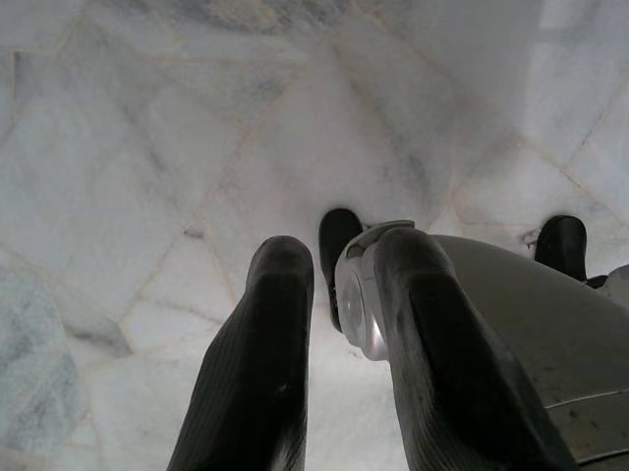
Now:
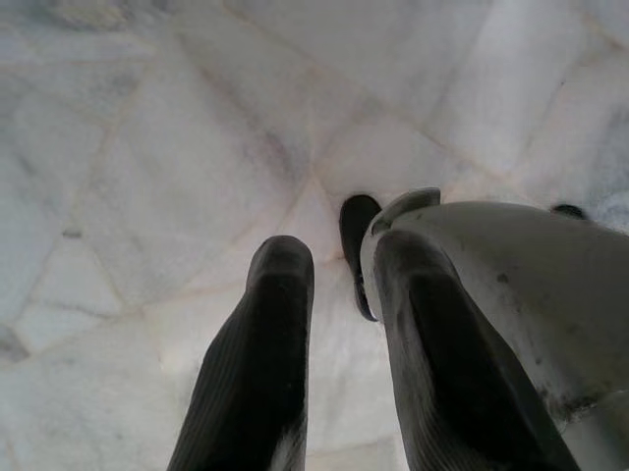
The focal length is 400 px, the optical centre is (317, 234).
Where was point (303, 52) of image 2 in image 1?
[456, 79]
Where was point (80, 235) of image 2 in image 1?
[201, 235]
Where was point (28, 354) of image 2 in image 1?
[131, 352]
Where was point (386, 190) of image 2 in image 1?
[518, 224]
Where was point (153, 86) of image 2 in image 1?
[300, 95]
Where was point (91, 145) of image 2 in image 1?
[227, 147]
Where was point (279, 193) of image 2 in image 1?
[413, 216]
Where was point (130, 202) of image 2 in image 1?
[259, 209]
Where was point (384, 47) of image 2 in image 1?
[536, 84]
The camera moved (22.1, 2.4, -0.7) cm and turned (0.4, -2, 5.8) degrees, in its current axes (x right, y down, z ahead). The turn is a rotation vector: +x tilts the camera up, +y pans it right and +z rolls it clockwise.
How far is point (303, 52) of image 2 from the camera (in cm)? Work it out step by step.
Same point in image 1: (456, 79)
Lens distortion: small
Corrected for the turn = (456, 79) rotated by (-0.4, 2, -5.8) degrees = (455, 66)
Shift in x = 455 − 303 = 152 px
Pixels from centre = 455 − 317 = 138 px
Depth = (focal length × move right − pixels from centre × move ahead) / shift = (400 × 22.1 − 138 × (-0.7)) / 152 = (8840 − (-96.6)) / 152 = 8936.6 / 152 = 58.8 cm
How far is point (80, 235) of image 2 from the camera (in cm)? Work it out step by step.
Same point in image 1: (201, 235)
Lens distortion: small
Corrected for the turn = (201, 235) rotated by (-0.4, 2, -5.8) degrees = (217, 249)
Shift in x = 217 − 80 = 137 px
Pixels from centre = 217 − 317 = -100 px
Depth = (focal length × move right − pixels from centre × move ahead) / shift = (400 × 22.1 − (-100) × (-0.7)) / 137 = (8840 − 70) / 137 = 8770 / 137 = 64.0 cm
